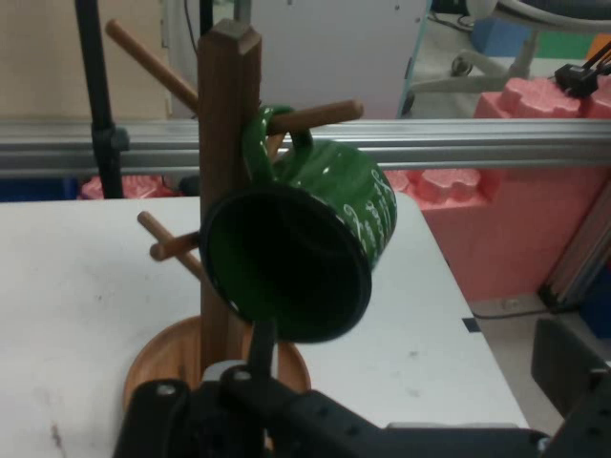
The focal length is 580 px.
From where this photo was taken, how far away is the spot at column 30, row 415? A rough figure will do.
Roughly 0.46 m
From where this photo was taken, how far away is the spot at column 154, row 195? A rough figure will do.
Roughly 1.01 m
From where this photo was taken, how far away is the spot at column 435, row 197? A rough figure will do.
Roughly 1.13 m
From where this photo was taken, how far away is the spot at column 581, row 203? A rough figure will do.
Roughly 1.23 m
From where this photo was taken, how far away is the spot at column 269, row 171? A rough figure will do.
Roughly 0.28 m
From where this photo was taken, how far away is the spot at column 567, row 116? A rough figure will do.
Roughly 1.08 m
